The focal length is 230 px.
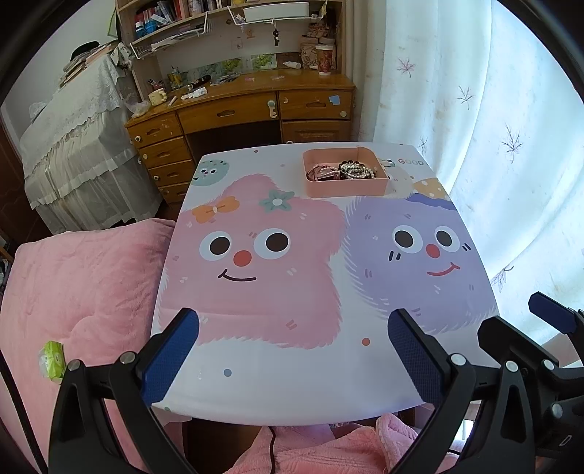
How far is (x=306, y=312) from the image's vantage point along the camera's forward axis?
1.116 feet

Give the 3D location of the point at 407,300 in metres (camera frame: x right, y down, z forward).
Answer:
(0.196, 0.089, 0.334)

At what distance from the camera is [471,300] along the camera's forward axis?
1.033 ft

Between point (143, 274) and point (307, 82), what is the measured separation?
39.47 inches

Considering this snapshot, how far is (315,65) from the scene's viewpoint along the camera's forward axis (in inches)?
37.96

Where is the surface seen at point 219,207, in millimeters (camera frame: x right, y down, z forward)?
(-160, -90, 480)

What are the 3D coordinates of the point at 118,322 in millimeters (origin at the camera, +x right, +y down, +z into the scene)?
(-496, 215, 477)

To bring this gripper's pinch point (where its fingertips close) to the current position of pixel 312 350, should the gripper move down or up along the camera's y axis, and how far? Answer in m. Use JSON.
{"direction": "down", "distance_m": 0.117}

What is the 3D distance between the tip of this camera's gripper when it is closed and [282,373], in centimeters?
21.8

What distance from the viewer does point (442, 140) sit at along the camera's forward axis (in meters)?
0.430

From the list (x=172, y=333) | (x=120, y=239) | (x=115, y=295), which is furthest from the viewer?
(x=120, y=239)

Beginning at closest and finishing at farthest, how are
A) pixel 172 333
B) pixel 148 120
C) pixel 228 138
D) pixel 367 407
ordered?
1. pixel 172 333
2. pixel 367 407
3. pixel 148 120
4. pixel 228 138

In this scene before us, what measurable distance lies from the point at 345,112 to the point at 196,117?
0.706 meters

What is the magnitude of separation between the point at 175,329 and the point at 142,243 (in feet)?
2.222

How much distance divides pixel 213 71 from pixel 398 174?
4.456 ft

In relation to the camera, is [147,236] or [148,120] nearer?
[147,236]

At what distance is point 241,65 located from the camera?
41.81 inches

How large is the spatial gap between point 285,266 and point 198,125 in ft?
3.084

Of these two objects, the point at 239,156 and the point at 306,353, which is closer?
the point at 306,353

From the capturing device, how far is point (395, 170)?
0.521m

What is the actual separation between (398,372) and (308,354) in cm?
14.2

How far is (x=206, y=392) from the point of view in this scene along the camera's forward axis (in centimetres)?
27.5

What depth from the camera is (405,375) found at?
26.8 centimetres

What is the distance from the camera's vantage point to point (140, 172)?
3.694 feet

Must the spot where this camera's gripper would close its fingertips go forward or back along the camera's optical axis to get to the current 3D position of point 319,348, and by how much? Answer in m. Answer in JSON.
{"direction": "forward", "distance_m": 0.177}

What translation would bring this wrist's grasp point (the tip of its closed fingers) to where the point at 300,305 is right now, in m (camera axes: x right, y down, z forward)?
(0.015, 0.057, 0.218)

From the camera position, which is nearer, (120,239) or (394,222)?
(394,222)
